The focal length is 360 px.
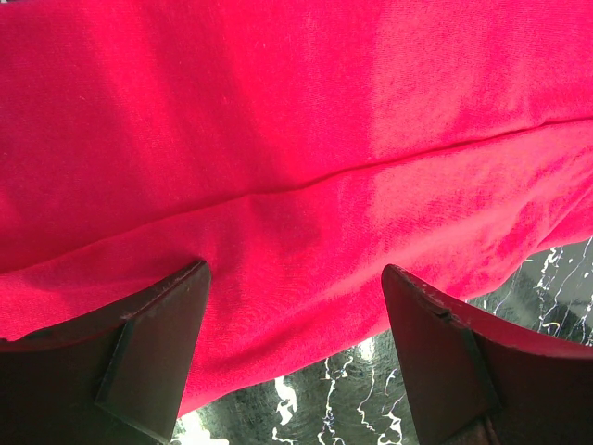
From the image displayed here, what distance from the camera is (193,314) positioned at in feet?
0.435

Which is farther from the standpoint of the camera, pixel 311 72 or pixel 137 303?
pixel 311 72

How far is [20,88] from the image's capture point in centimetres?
10.3

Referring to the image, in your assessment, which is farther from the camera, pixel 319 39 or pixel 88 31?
pixel 319 39

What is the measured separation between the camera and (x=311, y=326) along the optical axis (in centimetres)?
18.2

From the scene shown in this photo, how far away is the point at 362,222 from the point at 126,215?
0.098 metres

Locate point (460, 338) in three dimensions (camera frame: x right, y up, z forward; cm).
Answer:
(3.6, -2.5, 8.0)

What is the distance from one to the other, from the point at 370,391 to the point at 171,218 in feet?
0.641

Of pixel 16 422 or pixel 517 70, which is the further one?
pixel 517 70

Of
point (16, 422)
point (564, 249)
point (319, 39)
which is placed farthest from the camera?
point (564, 249)

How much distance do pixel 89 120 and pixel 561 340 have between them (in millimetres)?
141

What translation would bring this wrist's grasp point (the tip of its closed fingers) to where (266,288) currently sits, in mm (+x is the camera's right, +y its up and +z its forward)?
(-12, -8, 9)

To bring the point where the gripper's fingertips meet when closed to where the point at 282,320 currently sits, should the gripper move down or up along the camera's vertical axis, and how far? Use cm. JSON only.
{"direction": "down", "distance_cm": 2.5}

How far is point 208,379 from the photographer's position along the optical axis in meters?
0.164

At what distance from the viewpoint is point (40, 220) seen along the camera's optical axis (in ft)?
0.389

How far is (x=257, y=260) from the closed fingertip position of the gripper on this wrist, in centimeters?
1.6

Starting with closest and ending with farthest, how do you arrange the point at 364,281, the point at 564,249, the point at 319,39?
1. the point at 319,39
2. the point at 364,281
3. the point at 564,249

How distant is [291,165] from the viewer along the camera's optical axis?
0.146 m

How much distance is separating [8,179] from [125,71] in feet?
0.161

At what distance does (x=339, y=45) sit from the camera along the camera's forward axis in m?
0.132

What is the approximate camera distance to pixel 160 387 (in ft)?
0.337

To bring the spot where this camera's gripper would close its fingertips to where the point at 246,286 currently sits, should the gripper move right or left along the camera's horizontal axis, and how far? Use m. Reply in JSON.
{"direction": "left", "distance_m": 0.020}

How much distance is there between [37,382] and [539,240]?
0.879 feet

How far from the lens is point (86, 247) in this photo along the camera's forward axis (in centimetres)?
12.9

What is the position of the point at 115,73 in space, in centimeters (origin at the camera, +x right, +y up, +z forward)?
(-5.6, 4.7, 11.1)

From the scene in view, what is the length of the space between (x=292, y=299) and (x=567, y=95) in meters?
0.185

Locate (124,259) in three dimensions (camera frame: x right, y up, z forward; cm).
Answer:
(-6.4, -1.2, 13.4)
